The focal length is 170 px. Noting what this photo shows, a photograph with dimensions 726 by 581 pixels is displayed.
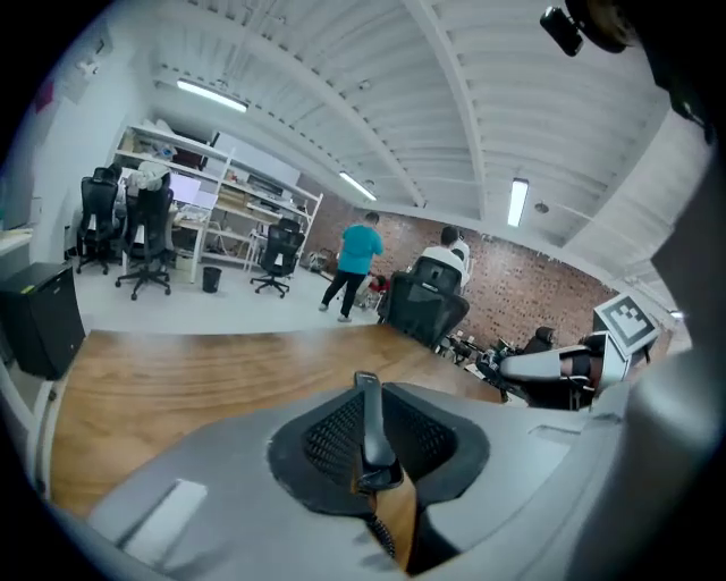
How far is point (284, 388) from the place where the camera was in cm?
26.6

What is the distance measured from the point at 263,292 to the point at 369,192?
2807mm

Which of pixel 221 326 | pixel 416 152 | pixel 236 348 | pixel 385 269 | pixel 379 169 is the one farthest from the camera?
pixel 385 269

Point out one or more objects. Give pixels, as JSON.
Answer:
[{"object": "telephone", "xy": [370, 422]}]

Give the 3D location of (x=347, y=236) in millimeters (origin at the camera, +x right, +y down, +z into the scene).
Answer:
(-232, -714, 2171)

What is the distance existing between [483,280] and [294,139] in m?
4.210

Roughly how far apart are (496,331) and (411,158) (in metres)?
3.126

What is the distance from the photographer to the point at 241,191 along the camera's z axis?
215.4 centimetres

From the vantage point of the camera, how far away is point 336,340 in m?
0.506

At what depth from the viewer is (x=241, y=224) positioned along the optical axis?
266.7 cm

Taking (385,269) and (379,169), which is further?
(385,269)

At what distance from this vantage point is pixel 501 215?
8.093 ft

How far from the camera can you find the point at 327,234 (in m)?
4.953

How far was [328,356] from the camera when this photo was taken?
0.413m

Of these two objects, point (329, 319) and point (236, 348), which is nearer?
point (236, 348)

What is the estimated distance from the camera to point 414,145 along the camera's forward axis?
6.200 ft

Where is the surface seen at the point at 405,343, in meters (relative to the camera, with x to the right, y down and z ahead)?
(0.166, 0.216, 0.681)

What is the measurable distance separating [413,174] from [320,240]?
3.380 meters
